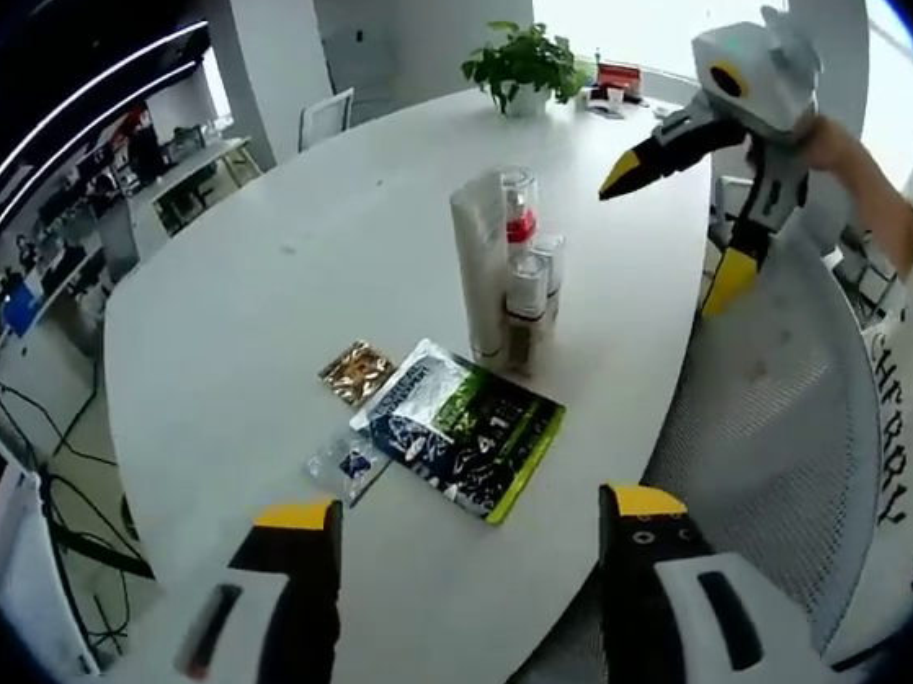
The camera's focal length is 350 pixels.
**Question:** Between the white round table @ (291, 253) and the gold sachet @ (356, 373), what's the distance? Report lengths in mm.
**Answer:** 304 mm

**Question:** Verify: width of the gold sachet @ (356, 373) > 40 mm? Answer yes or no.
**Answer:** Yes

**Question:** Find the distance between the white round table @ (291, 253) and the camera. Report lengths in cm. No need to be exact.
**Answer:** 52 cm

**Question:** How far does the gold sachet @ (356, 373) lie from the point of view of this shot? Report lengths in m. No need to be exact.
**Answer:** 0.34 m

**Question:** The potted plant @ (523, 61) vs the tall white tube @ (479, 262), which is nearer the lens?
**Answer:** The tall white tube

